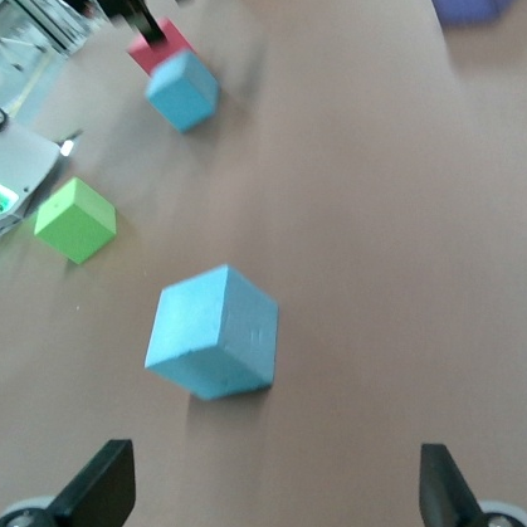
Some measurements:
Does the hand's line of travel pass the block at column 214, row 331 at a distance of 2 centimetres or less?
no

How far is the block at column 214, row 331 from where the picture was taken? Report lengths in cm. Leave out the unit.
28.8

